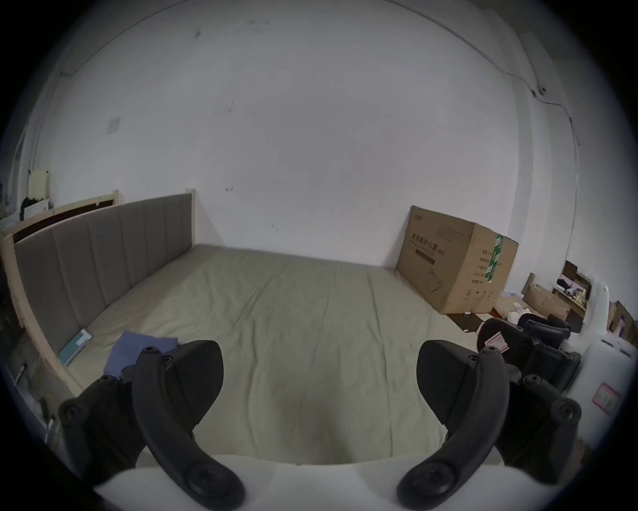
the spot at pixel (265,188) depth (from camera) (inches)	43.7
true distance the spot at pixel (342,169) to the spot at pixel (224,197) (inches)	30.7
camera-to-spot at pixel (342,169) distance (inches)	43.8
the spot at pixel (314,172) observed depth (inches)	43.5
